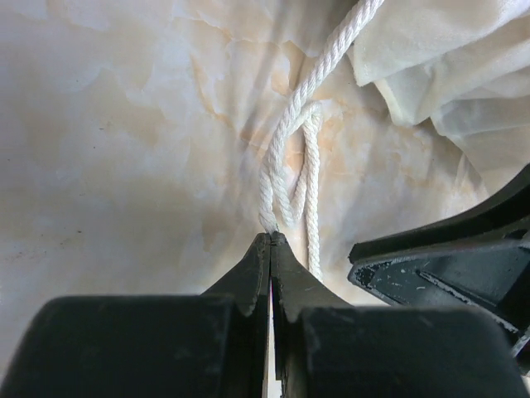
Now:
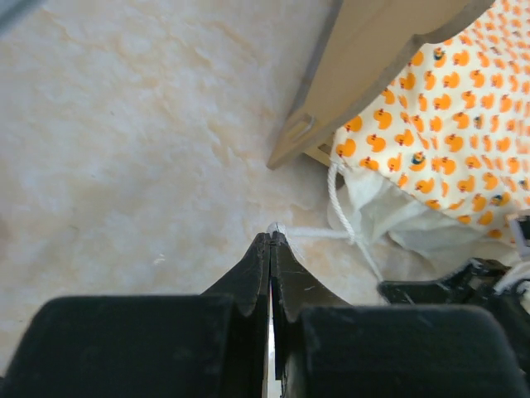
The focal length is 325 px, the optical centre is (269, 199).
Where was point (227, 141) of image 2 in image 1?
out of view
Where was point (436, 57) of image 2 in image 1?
out of view
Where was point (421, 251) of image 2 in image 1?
[458, 137]
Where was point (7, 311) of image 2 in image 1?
out of view
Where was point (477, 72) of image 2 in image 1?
out of view
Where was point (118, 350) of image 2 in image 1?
on the gripper
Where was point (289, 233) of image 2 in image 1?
[284, 102]
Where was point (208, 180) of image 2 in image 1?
out of view
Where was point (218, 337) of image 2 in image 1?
on the gripper
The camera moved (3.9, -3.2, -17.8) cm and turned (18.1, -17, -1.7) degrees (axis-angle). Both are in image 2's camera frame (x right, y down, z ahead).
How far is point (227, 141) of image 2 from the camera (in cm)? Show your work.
Match in image 1: out of view, so can't triangulate
Depth by eye ≈ 34.0 cm
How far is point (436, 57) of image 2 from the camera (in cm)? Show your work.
Match in image 1: out of view, so can't triangulate
Depth by eye ≈ 28.8 cm
